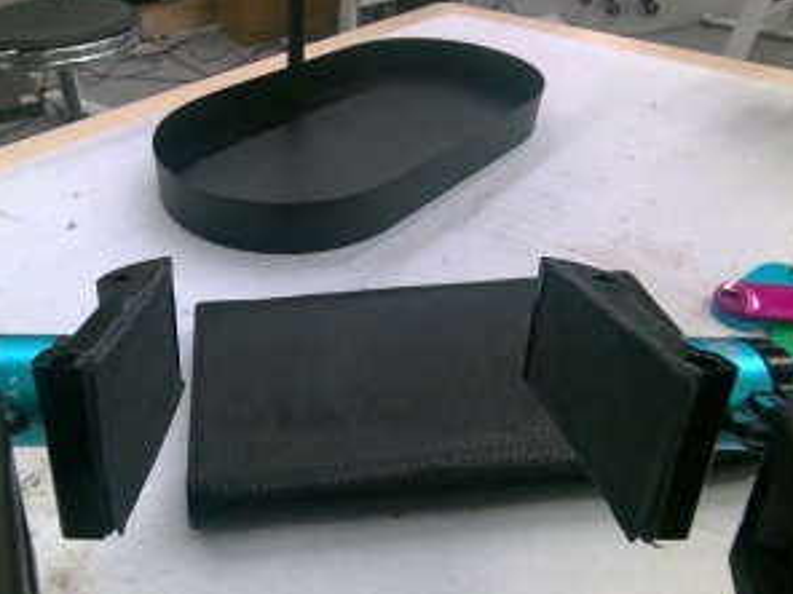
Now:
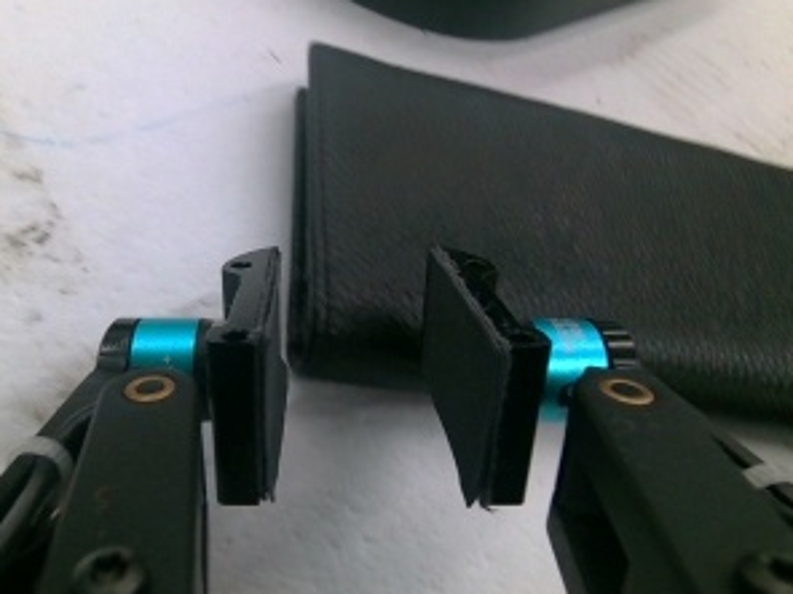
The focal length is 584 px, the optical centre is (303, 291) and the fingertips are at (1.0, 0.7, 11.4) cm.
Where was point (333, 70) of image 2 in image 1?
[210, 320]
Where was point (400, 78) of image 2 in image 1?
[261, 309]
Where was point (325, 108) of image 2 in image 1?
[203, 348]
